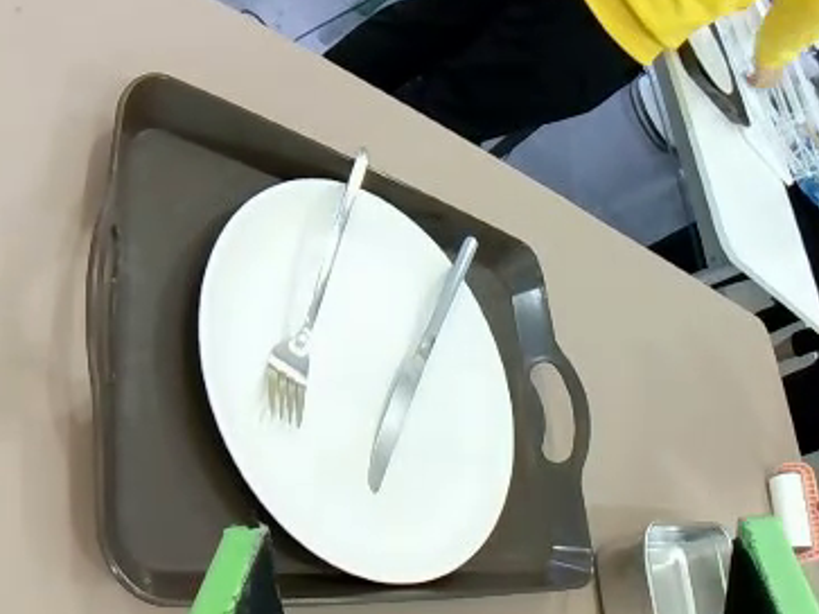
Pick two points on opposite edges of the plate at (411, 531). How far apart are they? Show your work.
True span ≈ 25.0 cm
Edge pixels: (270, 190), (441, 574)
Apparent span = √((441 − 270)² + (574 − 190)²) = 420 px
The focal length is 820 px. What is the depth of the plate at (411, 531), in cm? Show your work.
Depth = focal length × true span / apparent span = 820 × 25.0 / 420 = 48.8 cm
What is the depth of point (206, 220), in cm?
45.2
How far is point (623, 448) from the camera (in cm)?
75.5
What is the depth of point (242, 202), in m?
0.477
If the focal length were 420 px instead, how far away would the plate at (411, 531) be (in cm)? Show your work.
Depth = focal length × true span / apparent span = 420 × 25.0 / 420 = 25.0 cm
